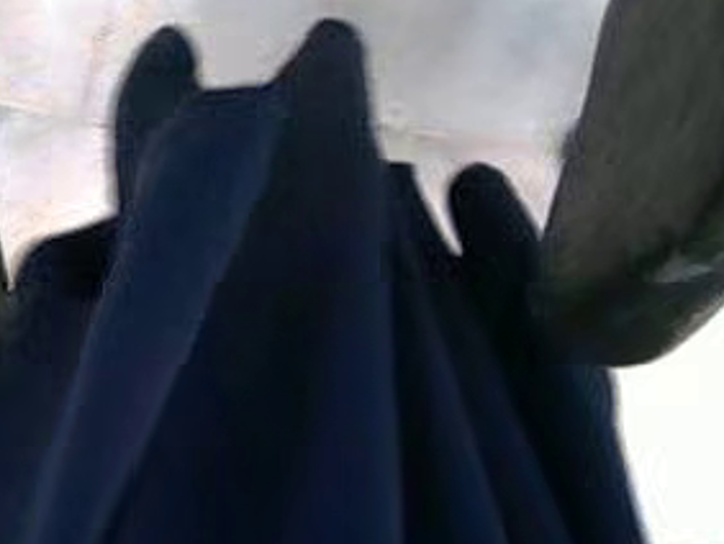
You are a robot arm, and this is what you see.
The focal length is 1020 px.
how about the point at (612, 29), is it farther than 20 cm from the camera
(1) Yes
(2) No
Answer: 2
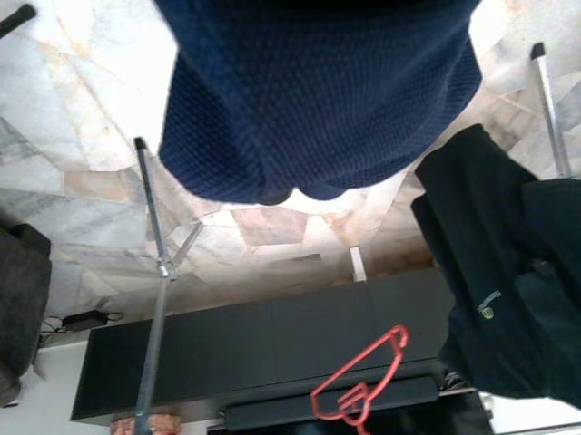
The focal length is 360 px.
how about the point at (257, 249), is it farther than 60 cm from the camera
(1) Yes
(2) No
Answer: 1
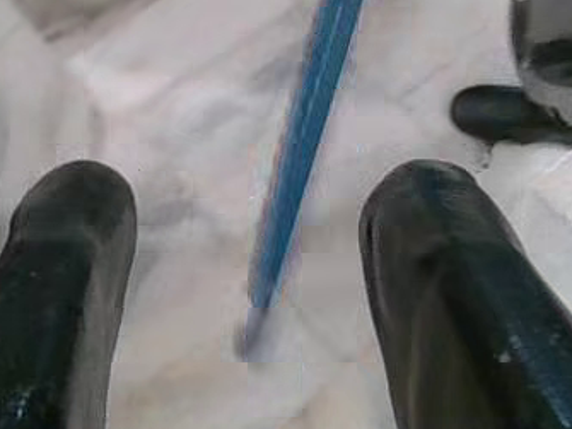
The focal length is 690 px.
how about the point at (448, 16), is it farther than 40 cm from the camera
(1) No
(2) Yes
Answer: 2
